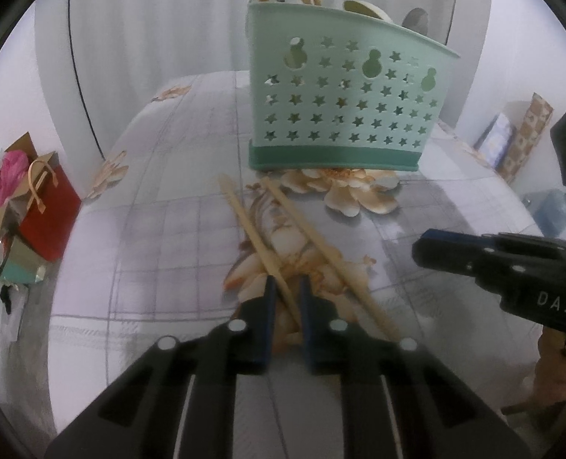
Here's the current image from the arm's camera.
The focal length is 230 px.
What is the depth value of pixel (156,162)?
about 8 inches
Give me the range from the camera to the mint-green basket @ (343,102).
about 6 inches
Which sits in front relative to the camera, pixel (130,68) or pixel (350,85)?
pixel (350,85)
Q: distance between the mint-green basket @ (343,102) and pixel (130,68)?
about 44 inches
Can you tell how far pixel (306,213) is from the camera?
about 7 inches
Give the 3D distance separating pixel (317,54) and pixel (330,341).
about 7 inches
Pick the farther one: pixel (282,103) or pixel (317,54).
pixel (282,103)
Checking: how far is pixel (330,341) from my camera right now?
about 3 inches
